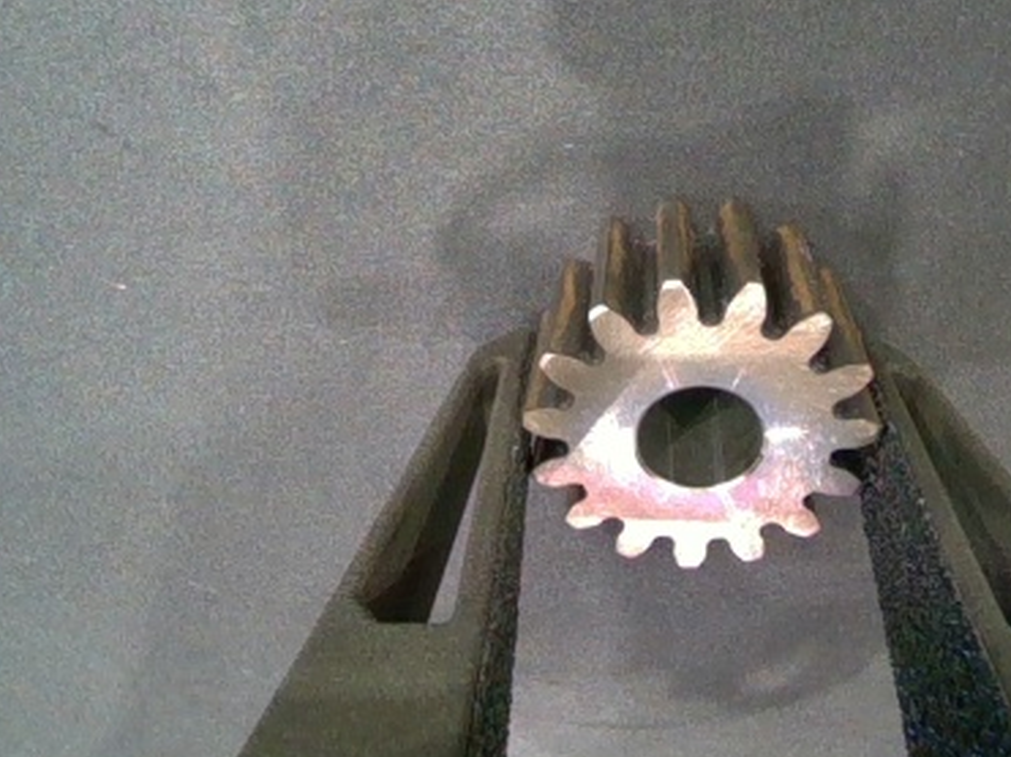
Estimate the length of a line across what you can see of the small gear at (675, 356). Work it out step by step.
True size ≈ 4.6 cm
Edges: (620, 223), (759, 555)
Size in pixels = √((759 - 620)² + (555 - 223)²) = 360 px
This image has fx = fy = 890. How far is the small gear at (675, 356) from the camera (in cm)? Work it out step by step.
Depth = focal length × true size / size in pixels = 890 × 4.6 / 360 = 11.4 cm
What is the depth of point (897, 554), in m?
0.10
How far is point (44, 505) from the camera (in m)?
0.15
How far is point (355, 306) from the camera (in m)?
0.12
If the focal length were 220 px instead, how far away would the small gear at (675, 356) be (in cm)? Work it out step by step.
Depth = focal length × true size / size in pixels = 220 × 4.6 / 360 = 2.8 cm
